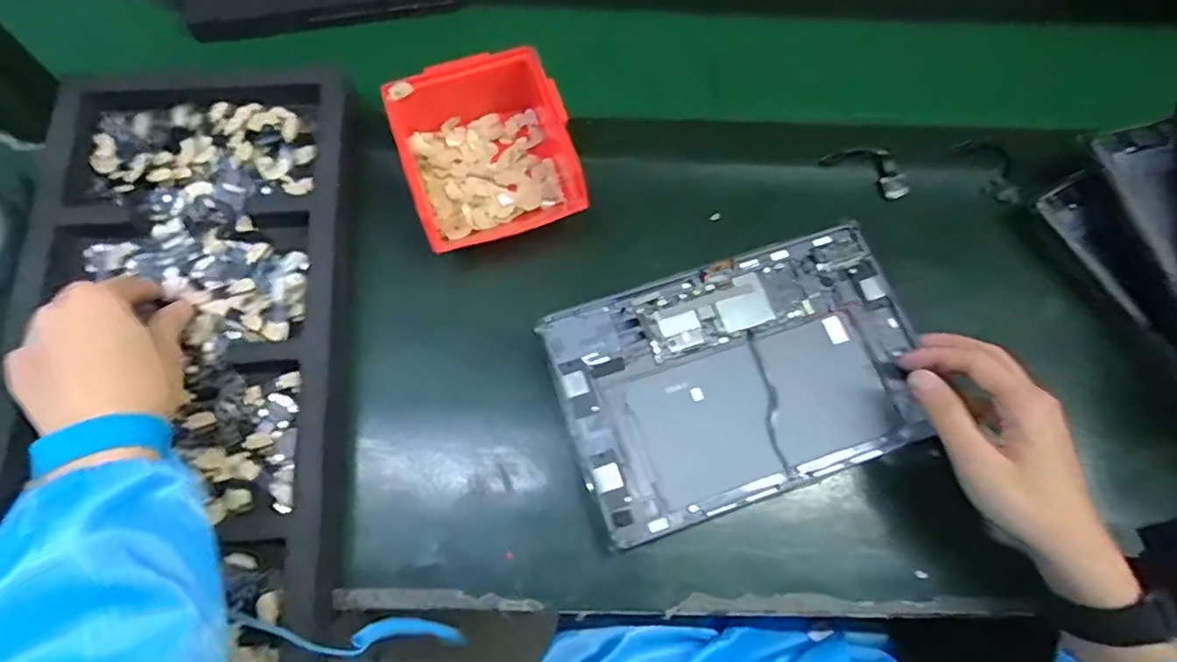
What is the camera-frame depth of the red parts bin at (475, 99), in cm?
48.3
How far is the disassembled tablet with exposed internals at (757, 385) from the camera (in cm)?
43.2
